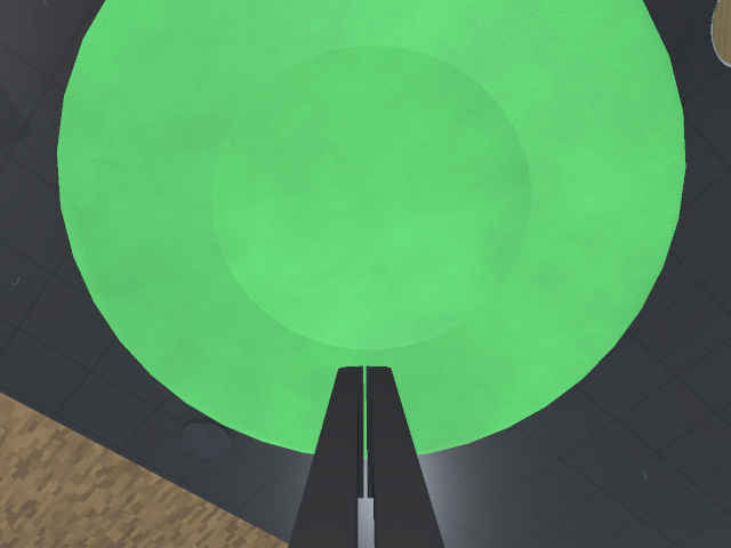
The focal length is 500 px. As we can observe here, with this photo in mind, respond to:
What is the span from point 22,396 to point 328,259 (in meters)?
0.166

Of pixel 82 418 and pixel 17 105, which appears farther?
pixel 82 418

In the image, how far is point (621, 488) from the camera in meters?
0.277

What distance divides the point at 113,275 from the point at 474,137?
0.476 feet

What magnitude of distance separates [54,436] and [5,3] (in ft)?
3.678

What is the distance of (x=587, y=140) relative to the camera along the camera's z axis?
0.180m

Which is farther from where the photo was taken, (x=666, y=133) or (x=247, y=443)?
(x=247, y=443)

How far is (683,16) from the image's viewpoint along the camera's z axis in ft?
0.568

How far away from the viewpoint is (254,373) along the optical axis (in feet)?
0.728

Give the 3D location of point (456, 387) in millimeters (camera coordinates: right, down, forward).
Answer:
(41, 51, 227)

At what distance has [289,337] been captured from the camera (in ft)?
0.732

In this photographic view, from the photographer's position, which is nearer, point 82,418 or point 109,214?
point 109,214

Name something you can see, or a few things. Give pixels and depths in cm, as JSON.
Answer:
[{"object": "plate", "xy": [370, 200], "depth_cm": 19.7}]

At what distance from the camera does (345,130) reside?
7.27 inches

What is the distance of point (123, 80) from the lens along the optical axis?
16.2cm

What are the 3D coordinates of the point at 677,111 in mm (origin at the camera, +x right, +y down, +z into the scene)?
(102, -53, 164)

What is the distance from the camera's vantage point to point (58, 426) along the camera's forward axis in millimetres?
1044

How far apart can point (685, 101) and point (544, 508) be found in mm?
219
